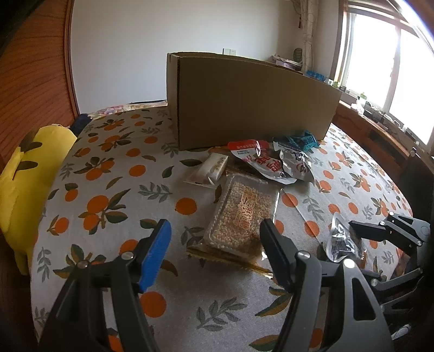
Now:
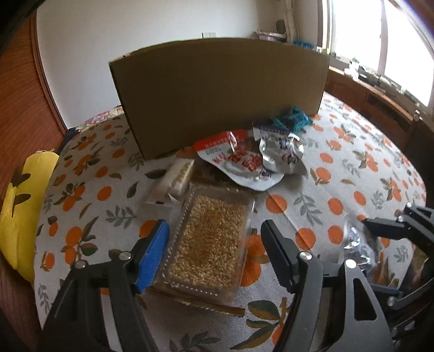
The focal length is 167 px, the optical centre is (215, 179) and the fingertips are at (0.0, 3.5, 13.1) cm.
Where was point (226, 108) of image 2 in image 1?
[256, 120]
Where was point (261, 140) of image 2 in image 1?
[280, 151]
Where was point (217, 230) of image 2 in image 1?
[252, 208]
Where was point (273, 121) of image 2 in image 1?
[288, 139]
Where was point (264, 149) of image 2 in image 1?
[283, 158]
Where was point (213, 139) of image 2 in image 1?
[243, 143]
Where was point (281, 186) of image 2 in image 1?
[293, 189]
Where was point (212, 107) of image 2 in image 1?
[246, 118]
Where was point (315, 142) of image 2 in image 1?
[320, 162]
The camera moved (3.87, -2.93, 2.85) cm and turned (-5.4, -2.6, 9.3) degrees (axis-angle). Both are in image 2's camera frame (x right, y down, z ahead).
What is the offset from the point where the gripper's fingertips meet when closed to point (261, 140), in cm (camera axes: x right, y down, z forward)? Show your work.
In image 1: (280, 151)
Lens distortion: too large to triangulate
Depth by eye ≈ 17.1 cm
Right of the camera ≈ 4.9 cm
Down from the camera ≈ -4.1 cm
Offset = (right, down, depth) − fingertips = (4.9, -4.1, 17.1) − (0.0, 3.5, 13.1) = (4.9, -7.6, 4.0) cm
Between the fingers? no
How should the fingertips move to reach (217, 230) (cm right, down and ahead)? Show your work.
In image 1: (252, 208)
Lens distortion: small
Without the rotation = (252, 208) rotated by (5.4, 2.6, -9.3) degrees = (263, 185)
Disparity in x = 263 − 217 = 46 px
Pixels from centre = 263 − 215 = 48 px
Depth = (focal length × move right − pixels from centre × move ahead) / disparity = (167 × 3.87 − 48 × 2.85) / 46 = (646.29 − 136.8) / 46 = 509.49 / 46 = 11.1 cm
Right of the camera = (x − centre x) × depth / focal length = (217 − 215) × 11.1 / 167 = 0.1 cm
Down from the camera = (y − centre y) × depth / focal length = (230 − 179) × 11.1 / 167 = 3.4 cm
Offset = (right, down, depth) − fingertips = (0.1, 3.4, 11.1) − (0.0, 3.5, 13.1) = (0.1, -0.1, -2.0) cm
Between the fingers? yes
